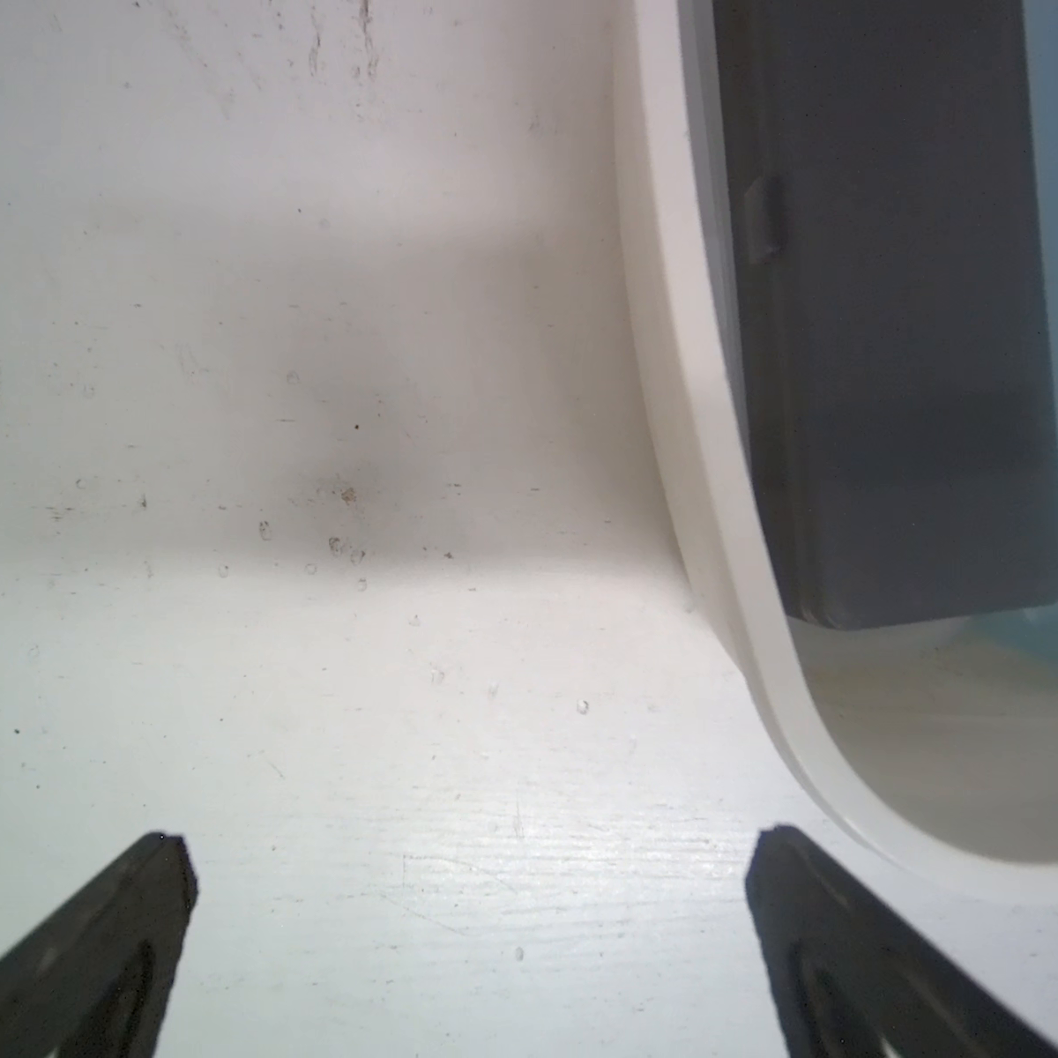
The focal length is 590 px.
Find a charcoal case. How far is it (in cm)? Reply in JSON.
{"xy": [903, 367], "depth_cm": 15.0}
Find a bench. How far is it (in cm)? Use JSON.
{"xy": [97, 367], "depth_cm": 17.9}
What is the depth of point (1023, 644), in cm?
18.1
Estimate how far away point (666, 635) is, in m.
0.193
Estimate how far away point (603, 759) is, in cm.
19.1
